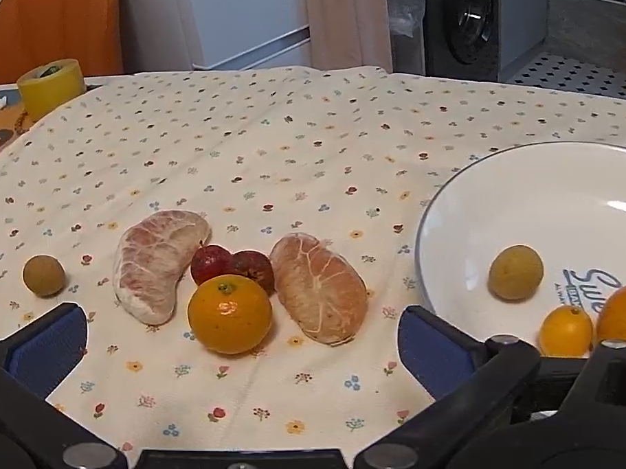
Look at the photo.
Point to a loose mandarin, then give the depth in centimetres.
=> 230,314, 22.6 centimetres
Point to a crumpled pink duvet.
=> not in view
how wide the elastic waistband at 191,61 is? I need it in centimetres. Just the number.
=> not in frame
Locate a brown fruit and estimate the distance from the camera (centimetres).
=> 515,272, 21.3 centimetres
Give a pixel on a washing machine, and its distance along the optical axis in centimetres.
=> 466,1, 163.4 centimetres
